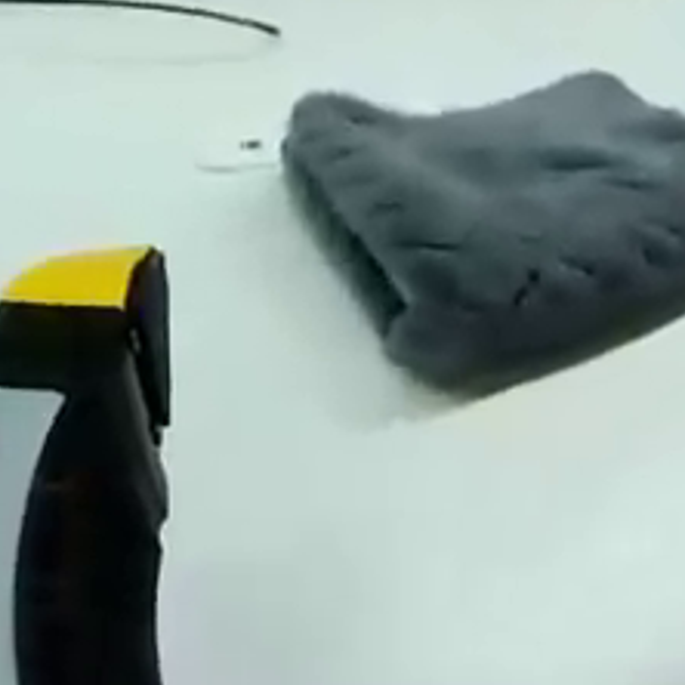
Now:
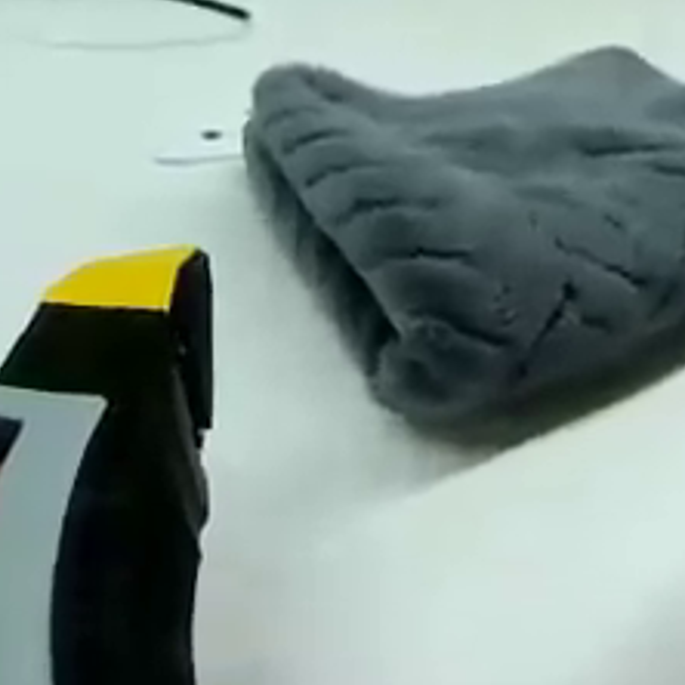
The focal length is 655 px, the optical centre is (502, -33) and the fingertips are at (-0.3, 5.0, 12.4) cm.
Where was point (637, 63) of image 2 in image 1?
[615, 86]
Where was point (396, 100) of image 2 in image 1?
[411, 120]
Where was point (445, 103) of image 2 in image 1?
[450, 122]
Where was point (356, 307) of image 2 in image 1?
[373, 286]
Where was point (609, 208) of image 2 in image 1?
[570, 213]
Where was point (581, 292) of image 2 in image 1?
[542, 277]
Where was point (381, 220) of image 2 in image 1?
[395, 220]
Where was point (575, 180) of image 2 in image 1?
[545, 191]
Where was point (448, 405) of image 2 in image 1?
[442, 360]
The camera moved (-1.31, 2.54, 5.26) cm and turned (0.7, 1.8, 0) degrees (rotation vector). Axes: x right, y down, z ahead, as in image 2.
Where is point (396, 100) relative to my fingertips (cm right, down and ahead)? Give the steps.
Match in image 1: (411, 120)
Lens distortion: too large to triangulate
Depth ≈ 26.8 cm
Right of the camera ≈ -4.5 cm
Down from the camera ≈ 5.6 cm
From the fingertips = (right, down, depth) − fingertips = (-4.5, 5.6, 26.8) − (-0.3, 5.0, 12.4) = (-4.2, 0.6, 14.4) cm
Would closing now pinch that exact spot? no
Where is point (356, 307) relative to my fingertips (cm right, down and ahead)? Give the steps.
Match in image 1: (373, 286)
Lens distortion: too large to triangulate
Depth ≈ 18.0 cm
Right of the camera ≈ -4.5 cm
Down from the camera ≈ 10.5 cm
From the fingertips = (right, down, depth) − fingertips = (-4.5, 10.5, 18.0) − (-0.3, 5.0, 12.4) = (-4.2, 5.5, 5.6) cm
Would closing now pinch that exact spot? no
